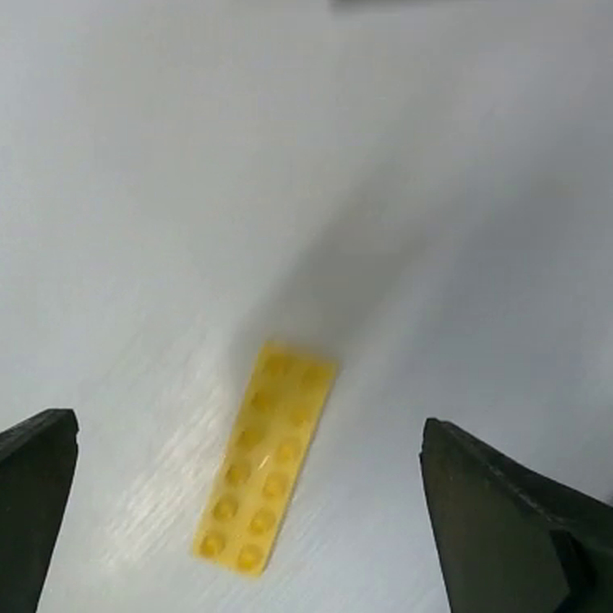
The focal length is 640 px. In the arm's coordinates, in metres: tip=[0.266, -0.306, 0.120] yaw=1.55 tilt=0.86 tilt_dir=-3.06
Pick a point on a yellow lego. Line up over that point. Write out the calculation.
Yellow lego: at (287, 393)
Going straight down, the gripper lands at: (286, 393)
Error right in the image ≈ 0.001 m
Error up in the image ≈ 0.001 m
Image right, in the arm's axes = (cos(yaw), sin(yaw)) = (cos(1.55), sin(1.55)) = (0.021, 1.000)
Image up, in the arm's axes = (-sin(yaw), cos(yaw)) = (-1.000, 0.021)
Move = error right × image right + error up × image up = 0.001 × (0.021, 1.000) + 0.001 × (-1.000, 0.021) = (-0.001, 0.001) m
New position = tip + move = (0.266, -0.306) + (-0.001, 0.001) = (0.265, -0.305) m
Length of the move = √((-0.001)² + 0.001²) = 0.001 m
Lined up before moving (within 0.02 m)? 0.001 < 0.02, so yes
